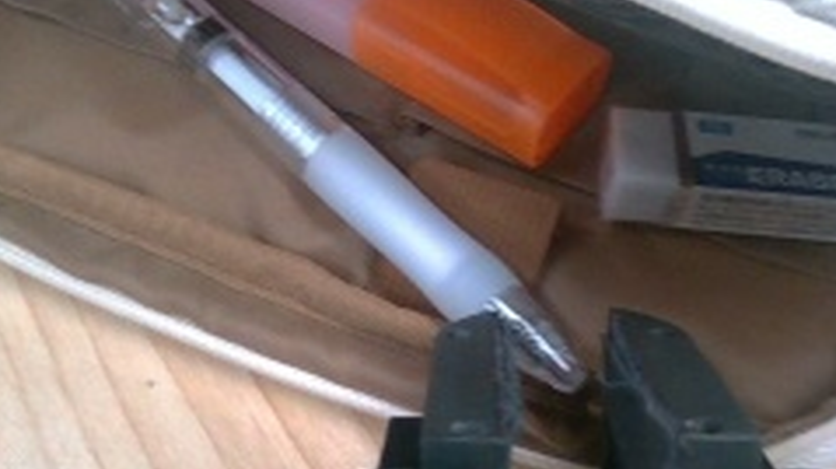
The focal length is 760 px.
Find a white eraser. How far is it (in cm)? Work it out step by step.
Position in the image: (722, 173)
Endpoints: (738, 233), (748, 122)
Span in pixels = √((748 − 738)² + (233 − 122)²) = 111 px
Real span ≈ 1.9 cm
Depth = focal length × real span ÷ span in pixels = 760 × 1.9 ÷ 111 = 13.0 cm
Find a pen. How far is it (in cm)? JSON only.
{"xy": [459, 274], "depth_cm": 10.3}
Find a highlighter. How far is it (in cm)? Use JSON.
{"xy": [435, 29], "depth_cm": 13.0}
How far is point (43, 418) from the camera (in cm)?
12.3
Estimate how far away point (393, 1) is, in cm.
13.2
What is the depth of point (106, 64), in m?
0.14
